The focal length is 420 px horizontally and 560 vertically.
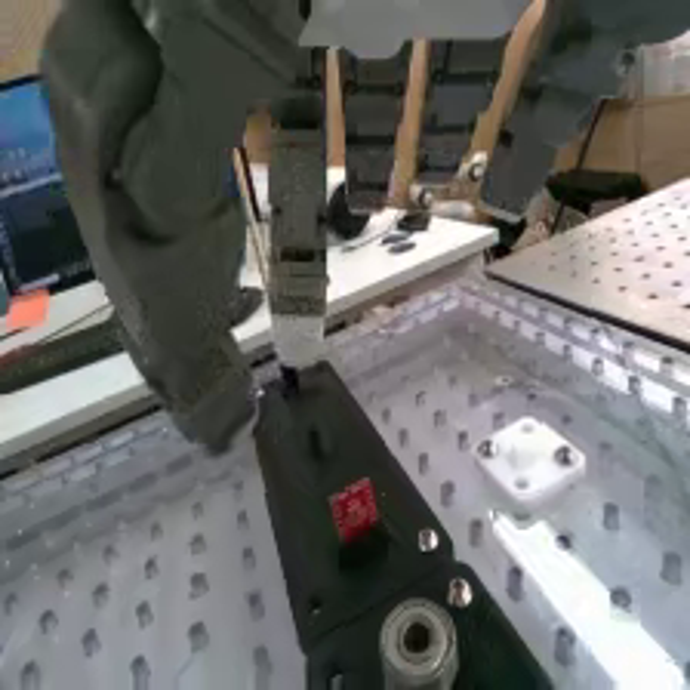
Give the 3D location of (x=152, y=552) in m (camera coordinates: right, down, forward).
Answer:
(-0.106, 0.085, 0.226)

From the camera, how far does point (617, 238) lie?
0.415 metres

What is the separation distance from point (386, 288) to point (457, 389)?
0.444m

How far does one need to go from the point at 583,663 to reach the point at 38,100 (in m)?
1.093

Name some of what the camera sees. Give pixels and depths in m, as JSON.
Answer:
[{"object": "metal post", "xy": [417, 642], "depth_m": 0.134}, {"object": "black bar", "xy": [312, 435], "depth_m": 0.256}]

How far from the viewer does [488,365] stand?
0.291 metres

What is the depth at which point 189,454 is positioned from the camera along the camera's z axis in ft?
0.967

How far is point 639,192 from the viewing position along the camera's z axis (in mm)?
1968

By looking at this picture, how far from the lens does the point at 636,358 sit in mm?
253

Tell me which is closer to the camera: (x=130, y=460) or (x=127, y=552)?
(x=127, y=552)

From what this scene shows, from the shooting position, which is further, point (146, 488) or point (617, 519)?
point (146, 488)

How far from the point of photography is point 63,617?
205mm

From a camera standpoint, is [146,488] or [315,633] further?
[146,488]

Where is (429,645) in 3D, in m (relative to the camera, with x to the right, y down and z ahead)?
(0.024, 0.068, 0.126)

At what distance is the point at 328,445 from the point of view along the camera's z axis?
0.249 meters

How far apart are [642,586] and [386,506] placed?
10.0 cm

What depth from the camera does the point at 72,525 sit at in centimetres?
26.2

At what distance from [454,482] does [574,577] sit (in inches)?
2.53
